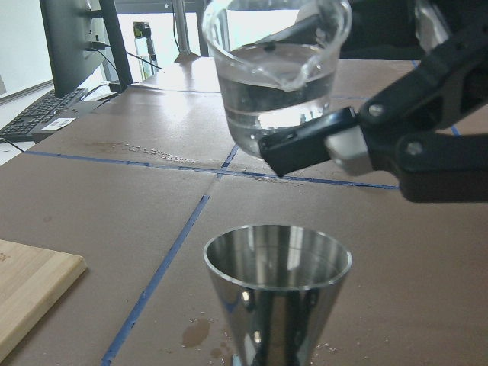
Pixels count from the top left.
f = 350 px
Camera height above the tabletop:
11.5 inches.
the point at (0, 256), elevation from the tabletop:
0.8 inches.
